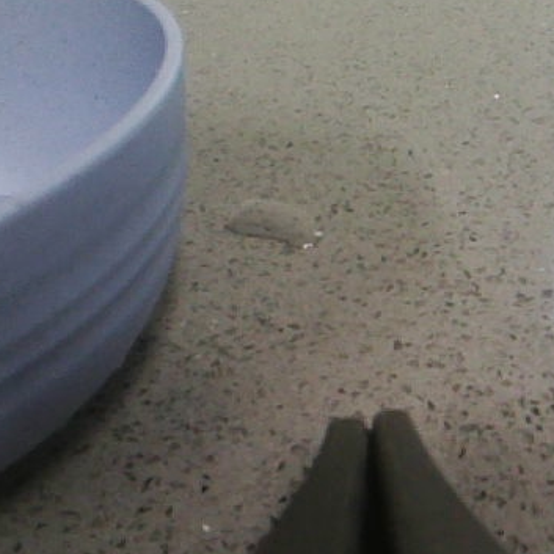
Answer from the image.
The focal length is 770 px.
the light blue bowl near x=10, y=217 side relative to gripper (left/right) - Left
